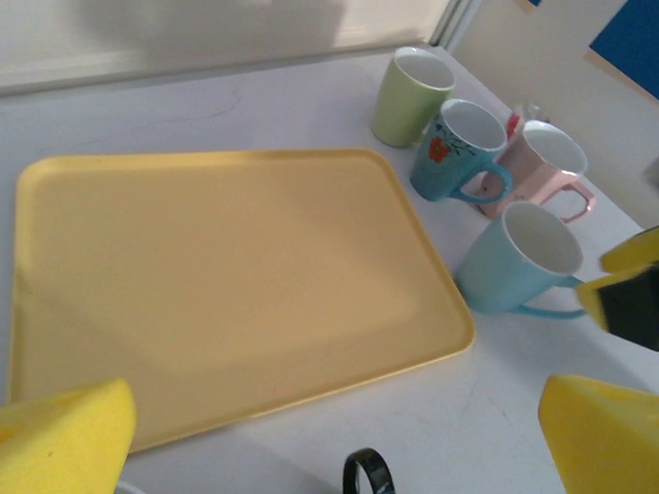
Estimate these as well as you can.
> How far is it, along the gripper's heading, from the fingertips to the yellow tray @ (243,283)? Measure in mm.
244 mm
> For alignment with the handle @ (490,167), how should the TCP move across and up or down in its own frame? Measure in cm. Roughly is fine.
right 17 cm / down 4 cm
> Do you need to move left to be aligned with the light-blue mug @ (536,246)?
no
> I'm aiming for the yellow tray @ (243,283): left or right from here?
left
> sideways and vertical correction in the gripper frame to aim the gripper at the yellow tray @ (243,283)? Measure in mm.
left 81 mm / down 116 mm
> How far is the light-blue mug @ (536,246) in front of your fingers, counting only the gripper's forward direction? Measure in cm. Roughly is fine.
29 cm
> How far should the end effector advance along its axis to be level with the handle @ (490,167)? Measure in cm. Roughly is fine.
36 cm
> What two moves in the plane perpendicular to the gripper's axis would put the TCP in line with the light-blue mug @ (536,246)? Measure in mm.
right 202 mm / down 102 mm
